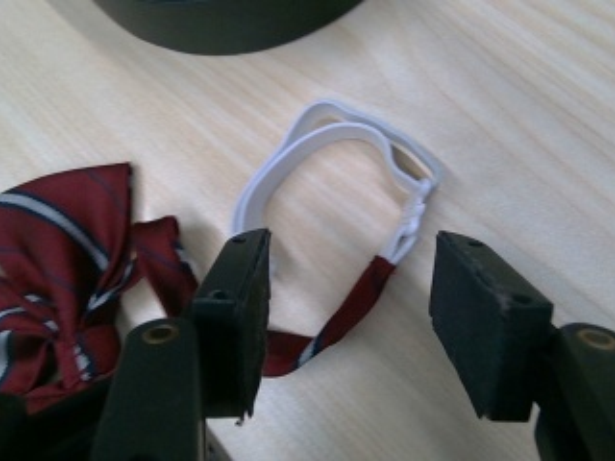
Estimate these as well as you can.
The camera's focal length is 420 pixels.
Question: How far does the strap near (356, 304) lie from the point of view of this shot?
(1) 12.4 centimetres
(2) 8.3 centimetres
(3) 5.5 centimetres
(4) 18.6 centimetres
Answer: 1

Question: How far away from the viewer does the point at (569, 58) sit?
(1) 7.9 centimetres
(2) 23.0 centimetres
(3) 13.5 centimetres
Answer: 3

Question: Which object has the greater depth, the point at (435, 394) or the point at (97, 73)?
(1) the point at (435, 394)
(2) the point at (97, 73)
Answer: 2

Question: Give me the direct distance from the strap near (356, 304) to the point at (291, 214).
(1) 3.8 centimetres
(2) 1.9 centimetres
Answer: 1

Question: Is it more than 8 centimetres from the camera to the point at (546, 56)?
(1) No
(2) Yes
Answer: 2

